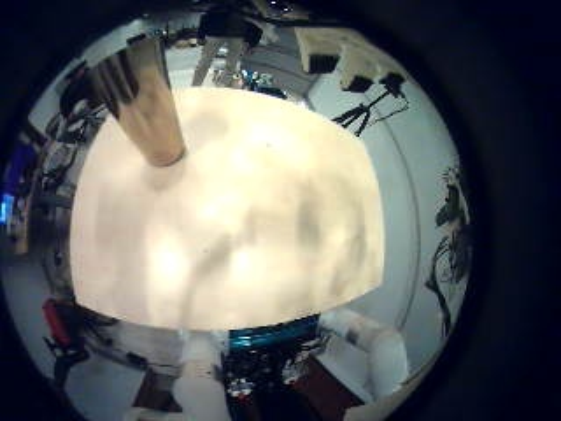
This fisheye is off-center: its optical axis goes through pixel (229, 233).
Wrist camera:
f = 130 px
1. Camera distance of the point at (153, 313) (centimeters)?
21.7cm
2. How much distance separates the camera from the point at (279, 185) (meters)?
0.302m
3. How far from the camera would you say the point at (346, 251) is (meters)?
0.317m
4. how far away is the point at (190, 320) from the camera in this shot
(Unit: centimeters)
23.3cm
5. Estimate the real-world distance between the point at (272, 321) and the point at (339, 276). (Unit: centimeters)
23.9cm
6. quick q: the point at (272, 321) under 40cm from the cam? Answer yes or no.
yes
